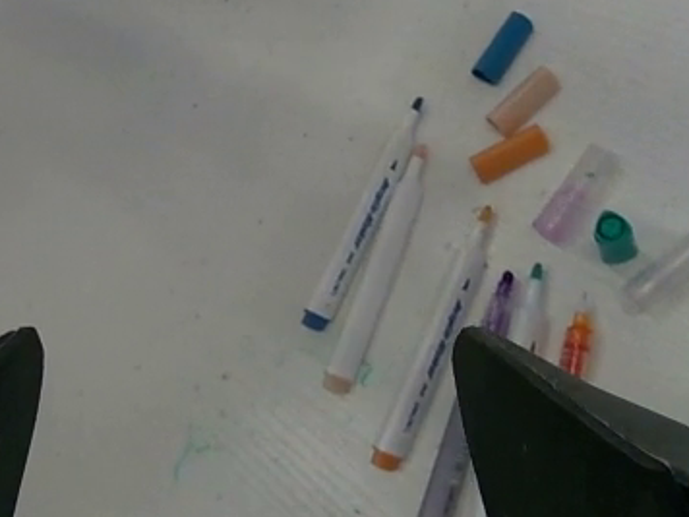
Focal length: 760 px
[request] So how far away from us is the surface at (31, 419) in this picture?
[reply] About 139 mm from the camera.
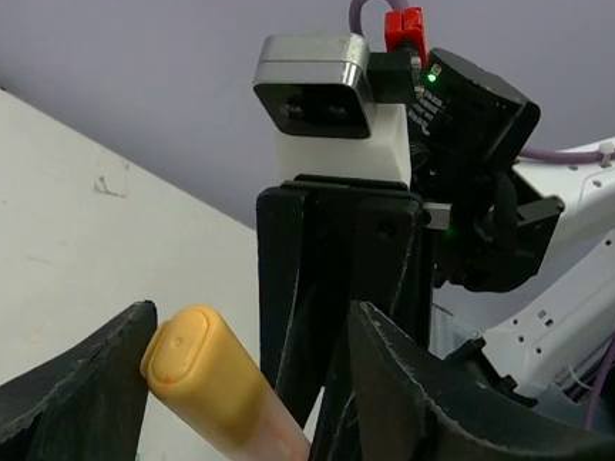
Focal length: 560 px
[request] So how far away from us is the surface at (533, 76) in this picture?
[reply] About 703 mm from the camera.
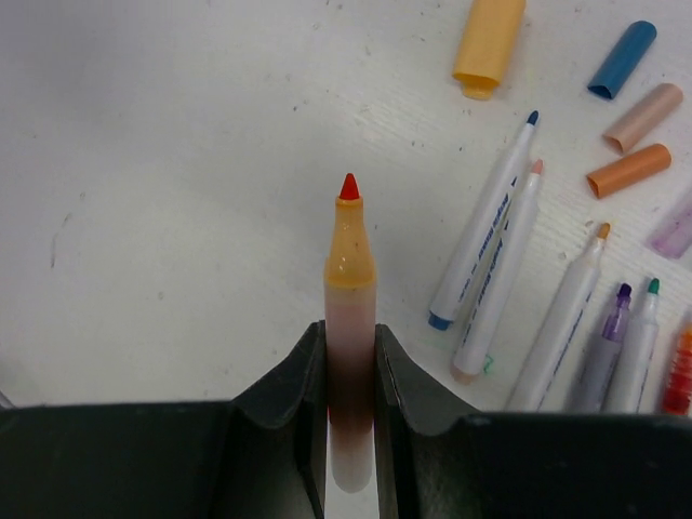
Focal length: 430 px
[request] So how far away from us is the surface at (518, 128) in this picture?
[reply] About 202 mm from the camera.
